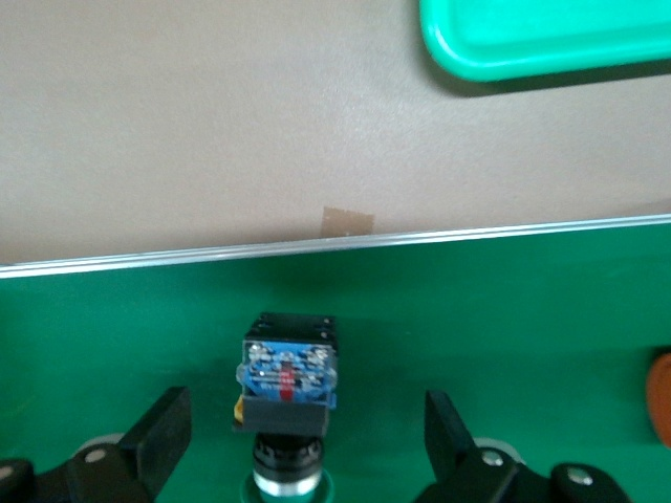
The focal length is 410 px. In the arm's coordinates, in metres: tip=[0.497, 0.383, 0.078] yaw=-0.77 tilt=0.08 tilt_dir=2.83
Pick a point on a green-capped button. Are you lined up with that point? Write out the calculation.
Green-capped button: pixel (288, 379)
Going straight down, the gripper lands at: (311, 400)
Offset right in the picture: about -0.005 m
Offset up in the picture: about 0.019 m
Picture right, in the arm's axes = (cos(yaw), sin(yaw)) = (cos(-0.77), sin(-0.77)) = (0.718, -0.696)
Picture up, in the arm's axes = (-sin(yaw), cos(yaw)) = (0.696, 0.718)
Move = offset right * picture right + offset up * picture up = -0.005 * (0.718, -0.696) + 0.019 * (0.696, 0.718) = (0.010, 0.017) m
Target = tip + move = (0.497, 0.383) + (0.010, 0.017) = (0.507, 0.400) m
Length of the move = sqrt(0.010^2 + 0.017^2) = 0.01972 m
Lined up (within 0.02 m)? 0.01972 < 0.02, so yes
